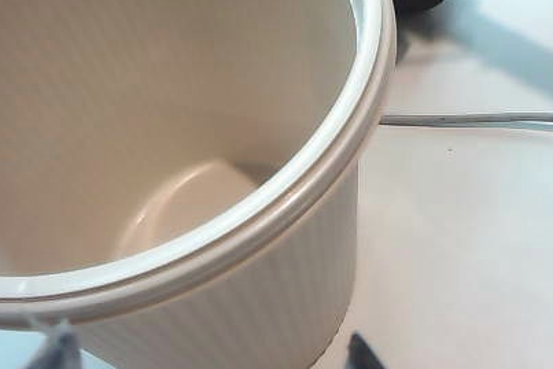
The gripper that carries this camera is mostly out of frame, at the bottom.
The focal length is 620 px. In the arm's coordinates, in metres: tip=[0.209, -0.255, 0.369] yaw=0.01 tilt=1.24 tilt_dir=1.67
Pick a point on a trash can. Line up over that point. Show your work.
Trash can: at (93, 118)
Where the gripper would land: below the picture
Gap right in the picture ~ -0.162 m
Gap up in the picture ~ 0.237 m
Picture right, in the arm's axes = (cos(yaw), sin(yaw)) = (cos(0.01), sin(0.01)) = (1.000, 0.010)
Picture up, in the arm's axes = (-sin(yaw), cos(yaw)) = (-0.010, 1.000)
Move = gap right * picture right + gap up * picture up = -0.162 * (1.000, 0.010) + 0.237 * (-0.010, 1.000) = (-0.164, 0.235) m
New position = tip + move = (0.209, -0.255) + (-0.164, 0.235) = (0.045, -0.020) m
Distance to move = sqrt((-0.164)**2 + 0.235**2) = 0.287 m
Already lined up (within 0.02 m)? 0.287 >= 0.02, so no
